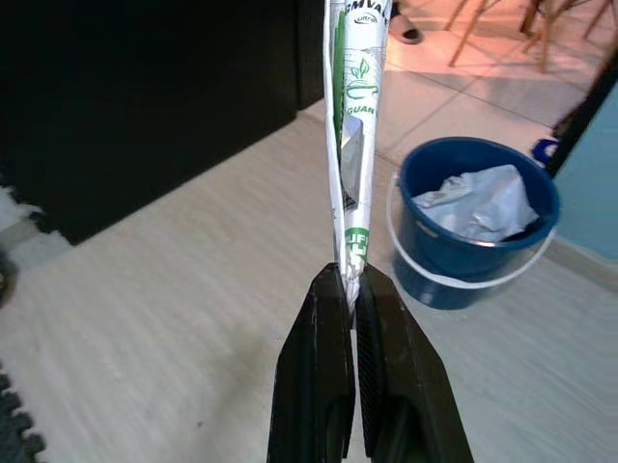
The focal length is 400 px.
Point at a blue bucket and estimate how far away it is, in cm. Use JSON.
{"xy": [447, 269], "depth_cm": 75.2}
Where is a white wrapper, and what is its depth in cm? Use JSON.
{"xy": [363, 18], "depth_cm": 11.2}
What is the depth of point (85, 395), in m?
0.818
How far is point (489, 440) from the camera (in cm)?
74.5
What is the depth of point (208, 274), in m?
0.987
